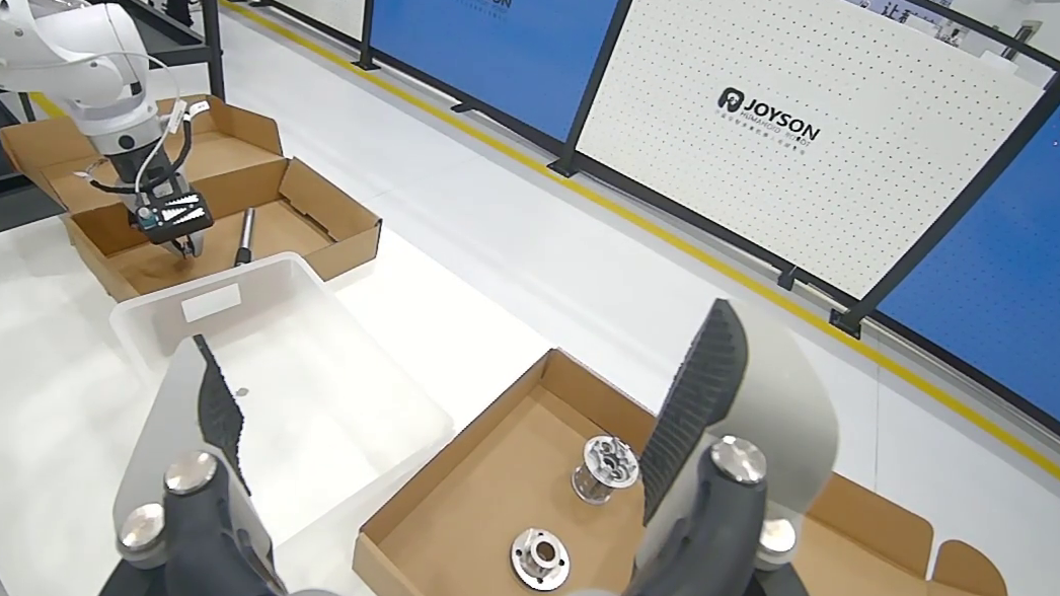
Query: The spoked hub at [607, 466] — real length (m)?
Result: Estimated 0.072 m.
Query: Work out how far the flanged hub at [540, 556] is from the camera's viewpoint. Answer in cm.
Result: It's 45.9 cm away.
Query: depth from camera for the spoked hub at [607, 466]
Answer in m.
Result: 0.493 m, roughly.
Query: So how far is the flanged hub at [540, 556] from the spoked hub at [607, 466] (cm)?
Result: They're about 10.6 cm apart.
